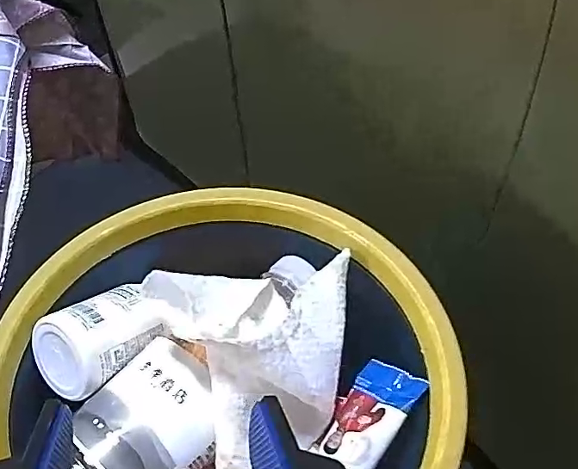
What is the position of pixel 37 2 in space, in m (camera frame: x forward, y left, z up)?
(0.408, 0.212, 0.217)

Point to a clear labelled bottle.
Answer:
[141, 443]

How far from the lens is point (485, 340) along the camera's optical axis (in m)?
0.625

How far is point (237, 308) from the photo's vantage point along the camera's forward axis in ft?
0.762

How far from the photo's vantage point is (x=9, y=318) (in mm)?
243

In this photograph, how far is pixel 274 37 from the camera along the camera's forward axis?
61.7 centimetres

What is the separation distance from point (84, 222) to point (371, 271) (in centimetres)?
100.3

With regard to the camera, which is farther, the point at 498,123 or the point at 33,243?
the point at 33,243

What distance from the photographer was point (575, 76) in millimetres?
350

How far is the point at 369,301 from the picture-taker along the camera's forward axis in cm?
28.4

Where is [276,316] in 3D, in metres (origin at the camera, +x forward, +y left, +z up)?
(0.236, 0.005, -0.036)

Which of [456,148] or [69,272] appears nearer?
[69,272]

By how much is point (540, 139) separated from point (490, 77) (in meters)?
0.066

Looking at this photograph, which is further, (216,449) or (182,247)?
(182,247)

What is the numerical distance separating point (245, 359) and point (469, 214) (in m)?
0.387

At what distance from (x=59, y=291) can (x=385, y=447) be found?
0.612 ft

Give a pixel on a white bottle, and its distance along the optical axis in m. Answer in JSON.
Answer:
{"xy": [90, 341], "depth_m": 0.233}

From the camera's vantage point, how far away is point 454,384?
0.228m

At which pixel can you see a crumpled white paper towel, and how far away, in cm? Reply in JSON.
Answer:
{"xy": [271, 358], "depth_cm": 22.4}

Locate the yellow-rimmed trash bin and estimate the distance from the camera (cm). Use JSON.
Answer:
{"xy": [450, 383], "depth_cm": 22.8}

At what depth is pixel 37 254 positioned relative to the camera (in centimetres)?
109.5
